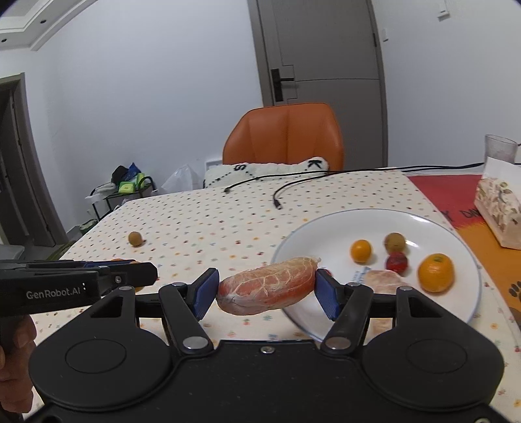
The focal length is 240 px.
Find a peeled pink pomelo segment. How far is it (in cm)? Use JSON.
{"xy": [277, 285], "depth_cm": 12.2}
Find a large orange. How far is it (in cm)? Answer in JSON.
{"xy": [436, 269], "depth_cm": 18.0}
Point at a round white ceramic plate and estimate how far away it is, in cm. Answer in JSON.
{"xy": [328, 237], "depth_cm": 28.2}
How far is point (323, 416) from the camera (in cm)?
3.4
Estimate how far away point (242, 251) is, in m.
0.323
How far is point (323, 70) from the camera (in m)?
1.424
